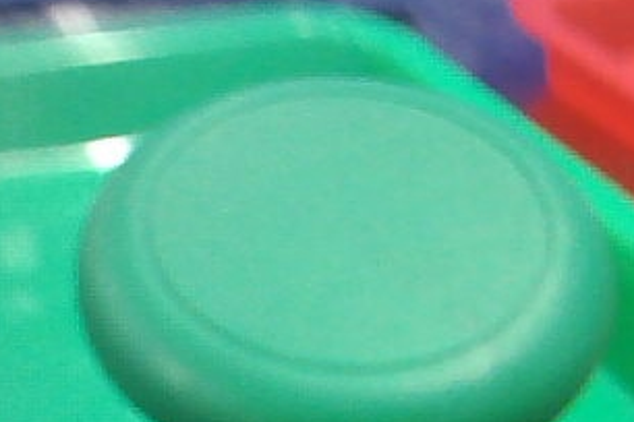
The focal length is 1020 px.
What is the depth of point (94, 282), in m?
0.076
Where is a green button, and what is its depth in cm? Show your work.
Location: (347, 278)
Edges: (120, 385), (571, 185)
Size in the image = √((571 − 120)² + (385 − 185)²) = 493 px
Real size ≈ 3.9 cm
Distance = focal length × real size ÷ size in the image = 1020 × 3.9 ÷ 493 = 8.1 cm
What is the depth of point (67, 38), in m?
0.284
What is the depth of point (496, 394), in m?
0.070
